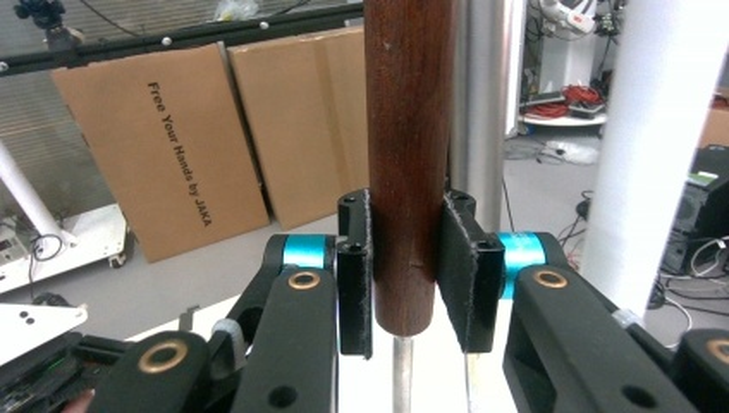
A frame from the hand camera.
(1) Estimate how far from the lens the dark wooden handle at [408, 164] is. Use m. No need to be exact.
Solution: Roughly 0.09 m from the viewpoint.
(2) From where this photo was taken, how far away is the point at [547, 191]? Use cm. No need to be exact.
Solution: Estimated at 204 cm.
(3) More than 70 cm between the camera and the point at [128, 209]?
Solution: Yes.
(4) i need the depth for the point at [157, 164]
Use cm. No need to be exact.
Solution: Looks like 166 cm.
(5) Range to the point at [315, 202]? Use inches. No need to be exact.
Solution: That's 78 in.
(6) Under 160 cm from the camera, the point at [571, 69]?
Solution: No.
